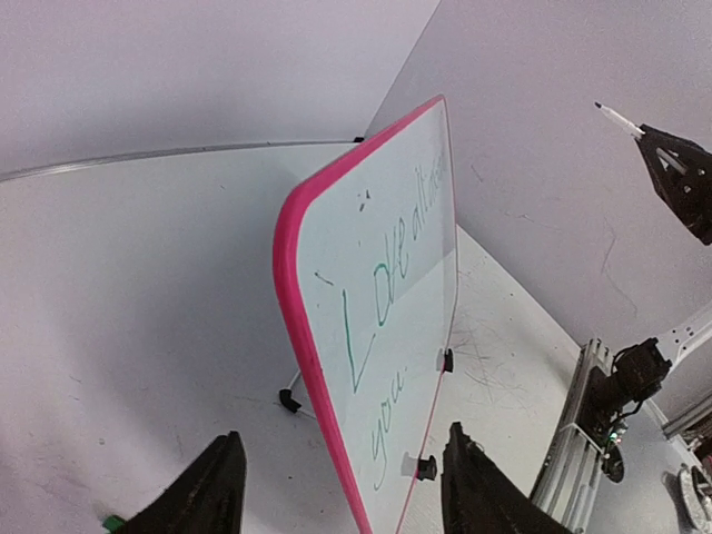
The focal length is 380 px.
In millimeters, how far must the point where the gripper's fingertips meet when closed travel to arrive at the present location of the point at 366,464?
107

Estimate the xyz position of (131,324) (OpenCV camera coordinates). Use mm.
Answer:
(-209, 62, 326)

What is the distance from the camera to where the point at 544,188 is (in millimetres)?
706

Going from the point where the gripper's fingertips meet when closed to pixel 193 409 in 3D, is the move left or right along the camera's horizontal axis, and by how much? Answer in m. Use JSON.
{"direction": "left", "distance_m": 0.135}

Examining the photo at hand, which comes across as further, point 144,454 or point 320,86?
point 320,86

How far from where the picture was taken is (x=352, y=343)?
0.161 meters

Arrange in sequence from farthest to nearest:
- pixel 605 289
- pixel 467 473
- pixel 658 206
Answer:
pixel 605 289 > pixel 658 206 > pixel 467 473

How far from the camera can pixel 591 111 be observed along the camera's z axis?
1.971 feet

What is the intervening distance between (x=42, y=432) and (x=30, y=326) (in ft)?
0.349

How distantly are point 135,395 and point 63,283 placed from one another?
0.147m

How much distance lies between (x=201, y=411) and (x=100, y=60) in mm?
452

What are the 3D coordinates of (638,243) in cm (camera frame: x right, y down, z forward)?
(57.6, -3.4, 59.7)

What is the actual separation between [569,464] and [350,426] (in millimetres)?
454

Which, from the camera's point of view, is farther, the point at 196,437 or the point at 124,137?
the point at 124,137

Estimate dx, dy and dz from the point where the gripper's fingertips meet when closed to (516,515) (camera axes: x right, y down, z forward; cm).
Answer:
(3.6, 0.3, -3.1)

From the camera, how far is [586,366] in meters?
0.618

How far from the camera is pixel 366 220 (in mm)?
175

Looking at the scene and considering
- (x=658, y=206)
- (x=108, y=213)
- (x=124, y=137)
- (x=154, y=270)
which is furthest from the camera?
(x=658, y=206)

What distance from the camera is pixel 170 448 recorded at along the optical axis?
0.263 m

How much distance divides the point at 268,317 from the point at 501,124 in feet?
2.090

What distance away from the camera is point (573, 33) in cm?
57.3

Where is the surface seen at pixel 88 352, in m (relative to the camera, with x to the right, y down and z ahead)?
(-0.234, 0.083, 0.283)

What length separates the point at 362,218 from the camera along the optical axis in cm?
17.0

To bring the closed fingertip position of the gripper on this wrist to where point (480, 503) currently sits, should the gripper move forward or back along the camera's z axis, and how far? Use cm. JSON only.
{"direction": "back", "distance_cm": 1.8}

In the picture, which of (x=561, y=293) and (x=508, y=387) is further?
(x=561, y=293)

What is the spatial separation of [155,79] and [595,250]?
849 millimetres

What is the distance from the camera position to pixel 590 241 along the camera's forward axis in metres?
0.664
